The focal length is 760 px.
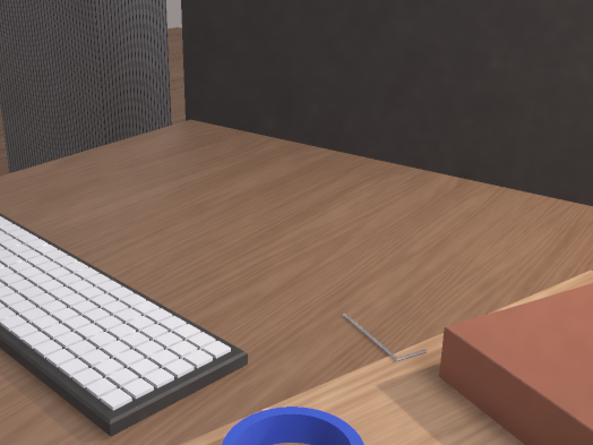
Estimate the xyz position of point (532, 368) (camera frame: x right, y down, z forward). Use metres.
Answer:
(0.167, 0.103, 0.538)

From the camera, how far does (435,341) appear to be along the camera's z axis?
0.659m

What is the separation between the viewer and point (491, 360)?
0.548 m

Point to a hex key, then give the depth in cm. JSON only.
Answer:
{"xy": [379, 344], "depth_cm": 64.7}

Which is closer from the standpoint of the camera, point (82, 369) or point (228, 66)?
point (82, 369)

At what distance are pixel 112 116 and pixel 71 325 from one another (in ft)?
3.933

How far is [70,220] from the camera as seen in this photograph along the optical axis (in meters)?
0.895

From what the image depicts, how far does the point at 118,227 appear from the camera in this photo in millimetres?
879

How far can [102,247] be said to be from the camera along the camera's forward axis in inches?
32.53

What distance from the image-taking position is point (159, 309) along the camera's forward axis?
0.667 metres

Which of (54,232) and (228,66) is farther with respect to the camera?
(228,66)

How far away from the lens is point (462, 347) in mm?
575

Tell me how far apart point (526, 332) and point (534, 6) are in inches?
20.03

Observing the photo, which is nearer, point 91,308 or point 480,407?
point 480,407

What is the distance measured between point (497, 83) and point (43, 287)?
62.2 cm

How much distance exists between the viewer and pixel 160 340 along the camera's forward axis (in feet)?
2.035

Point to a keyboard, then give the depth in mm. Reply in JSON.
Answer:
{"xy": [74, 322], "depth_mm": 644}

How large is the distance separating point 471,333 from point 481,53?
52.2 cm

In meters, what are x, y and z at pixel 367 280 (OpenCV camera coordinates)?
(0.071, 0.058, 0.765)
